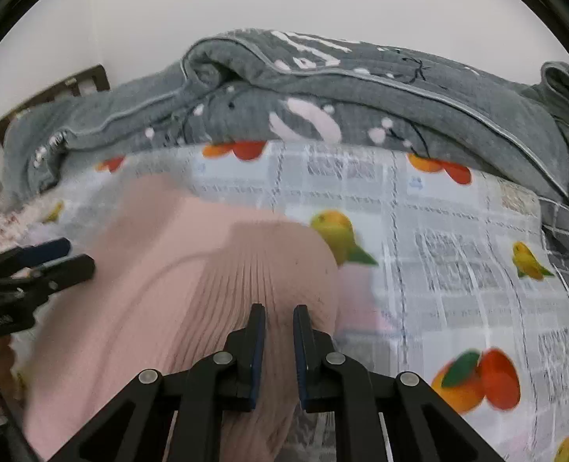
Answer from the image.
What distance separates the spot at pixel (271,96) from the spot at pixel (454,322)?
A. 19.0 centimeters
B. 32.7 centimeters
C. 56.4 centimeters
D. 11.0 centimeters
B.
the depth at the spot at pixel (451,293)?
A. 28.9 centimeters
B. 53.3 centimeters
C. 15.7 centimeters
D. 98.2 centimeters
C.
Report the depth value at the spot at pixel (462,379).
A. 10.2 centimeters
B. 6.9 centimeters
A.
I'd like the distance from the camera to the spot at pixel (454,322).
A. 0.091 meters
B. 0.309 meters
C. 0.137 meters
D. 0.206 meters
C.
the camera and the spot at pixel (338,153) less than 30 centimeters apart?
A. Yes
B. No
A.
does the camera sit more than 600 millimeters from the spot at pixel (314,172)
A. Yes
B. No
B.
